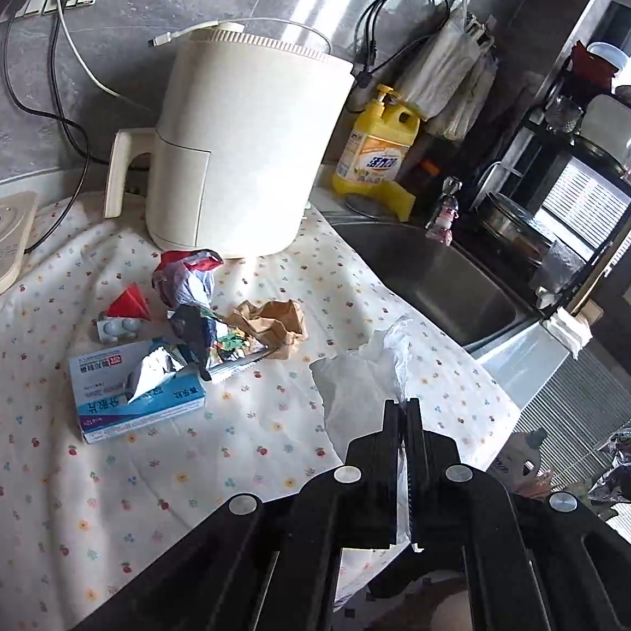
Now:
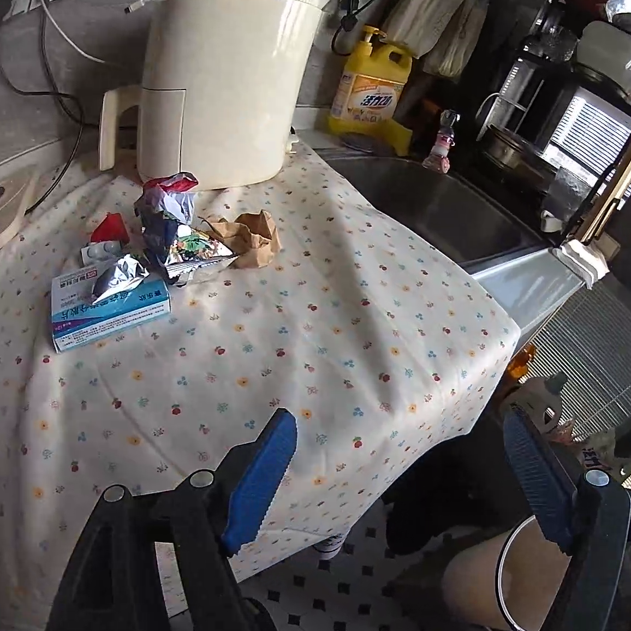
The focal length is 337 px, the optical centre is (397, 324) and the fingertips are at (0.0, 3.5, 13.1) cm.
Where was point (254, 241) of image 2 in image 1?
[288, 338]
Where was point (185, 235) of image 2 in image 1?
[224, 335]
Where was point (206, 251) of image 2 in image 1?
[242, 349]
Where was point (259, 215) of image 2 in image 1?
[288, 306]
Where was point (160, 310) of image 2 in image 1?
[195, 406]
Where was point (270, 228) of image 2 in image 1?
[300, 321]
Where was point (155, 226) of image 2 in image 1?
[182, 312]
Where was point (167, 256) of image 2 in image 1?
[207, 358]
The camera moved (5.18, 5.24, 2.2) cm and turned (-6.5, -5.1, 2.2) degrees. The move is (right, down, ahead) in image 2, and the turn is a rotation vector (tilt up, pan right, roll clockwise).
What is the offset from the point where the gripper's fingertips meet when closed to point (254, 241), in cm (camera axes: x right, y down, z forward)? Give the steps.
Same point in image 1: (288, 338)
Lens distortion: too large to triangulate
Depth ≈ 25.3 cm
Right of the camera ≈ -11.8 cm
Down from the camera ≈ -6.8 cm
Offset = (right, down, depth) - fingertips = (-11.8, -6.8, 25.3) - (0.0, 3.5, 13.1) = (-11.8, -10.3, 12.2) cm
Between the fingers? no
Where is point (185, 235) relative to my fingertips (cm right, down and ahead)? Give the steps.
Same point in image 1: (224, 335)
Lens distortion: too large to triangulate
Depth ≈ 20.6 cm
Right of the camera ≈ -15.6 cm
Down from the camera ≈ -6.5 cm
Offset = (right, down, depth) - fingertips = (-15.6, -6.5, 20.6) - (0.0, 3.5, 13.1) = (-15.6, -10.0, 7.5) cm
Between the fingers? no
